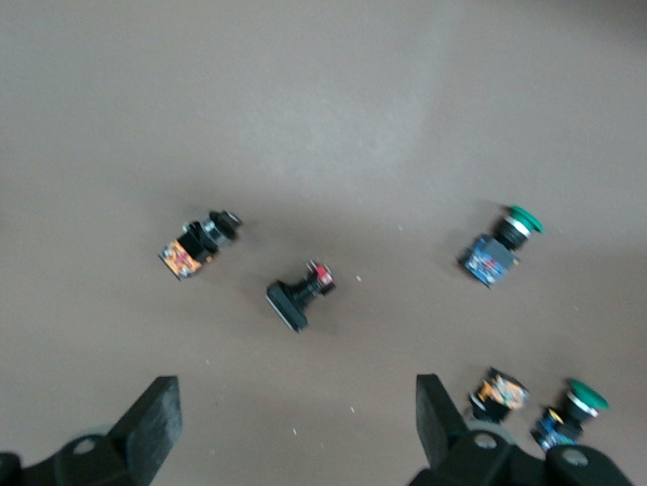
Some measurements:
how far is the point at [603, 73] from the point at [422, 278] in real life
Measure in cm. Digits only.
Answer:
26.2
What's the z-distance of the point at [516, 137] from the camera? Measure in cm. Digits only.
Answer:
40.7
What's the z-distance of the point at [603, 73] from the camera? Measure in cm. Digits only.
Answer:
39.8
